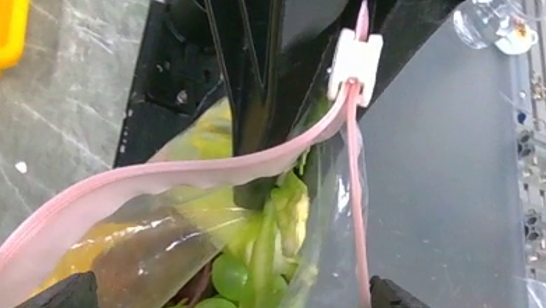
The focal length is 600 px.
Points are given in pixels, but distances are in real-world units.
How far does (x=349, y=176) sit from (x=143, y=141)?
43.5cm

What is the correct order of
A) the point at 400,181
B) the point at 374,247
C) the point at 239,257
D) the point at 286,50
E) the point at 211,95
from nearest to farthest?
the point at 286,50 < the point at 239,257 < the point at 211,95 < the point at 374,247 < the point at 400,181

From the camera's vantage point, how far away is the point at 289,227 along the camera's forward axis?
0.505ft

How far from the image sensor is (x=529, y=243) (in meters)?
0.752

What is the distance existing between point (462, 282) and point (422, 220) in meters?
0.083

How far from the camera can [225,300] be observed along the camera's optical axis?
17.0 centimetres

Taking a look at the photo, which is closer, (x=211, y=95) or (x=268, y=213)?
(x=268, y=213)

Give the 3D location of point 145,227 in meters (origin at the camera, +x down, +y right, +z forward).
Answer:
(0.019, -0.033, 0.156)

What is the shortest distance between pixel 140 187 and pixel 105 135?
412 millimetres

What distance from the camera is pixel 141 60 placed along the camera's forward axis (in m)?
0.588

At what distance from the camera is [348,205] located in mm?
143

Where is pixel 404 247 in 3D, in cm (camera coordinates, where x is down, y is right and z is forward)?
(10.2, 14.2, 65.1)

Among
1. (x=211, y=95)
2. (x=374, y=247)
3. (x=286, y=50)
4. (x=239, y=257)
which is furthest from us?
(x=374, y=247)

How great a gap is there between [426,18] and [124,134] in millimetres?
441

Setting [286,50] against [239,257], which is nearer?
[286,50]

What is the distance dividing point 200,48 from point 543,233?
18.86 inches

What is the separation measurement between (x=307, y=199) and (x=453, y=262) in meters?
0.572

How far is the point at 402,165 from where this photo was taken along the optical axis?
0.701 m

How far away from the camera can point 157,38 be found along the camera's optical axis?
1.967 feet

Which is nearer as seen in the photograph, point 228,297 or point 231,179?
point 231,179

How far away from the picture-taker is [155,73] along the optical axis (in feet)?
1.910

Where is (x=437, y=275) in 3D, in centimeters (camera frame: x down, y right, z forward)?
(13.4, 18.2, 65.8)

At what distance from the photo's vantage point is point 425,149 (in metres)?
0.728
